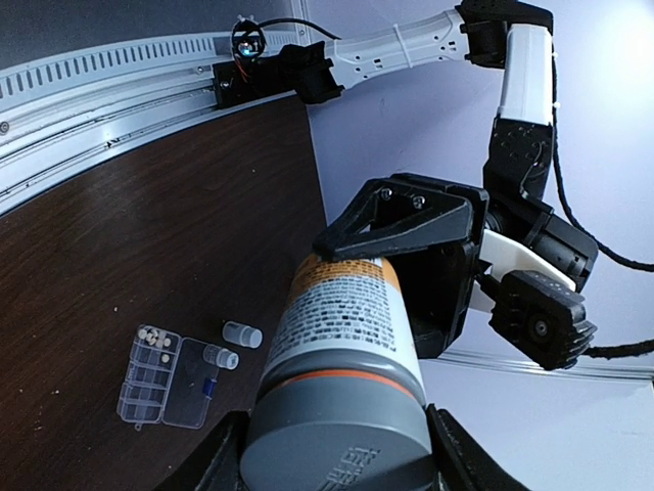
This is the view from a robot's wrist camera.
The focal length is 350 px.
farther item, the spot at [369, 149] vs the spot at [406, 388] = The spot at [369, 149].
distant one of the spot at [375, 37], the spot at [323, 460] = The spot at [375, 37].
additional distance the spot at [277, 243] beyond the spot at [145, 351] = 10 inches.
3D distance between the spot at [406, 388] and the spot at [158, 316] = 16 inches.
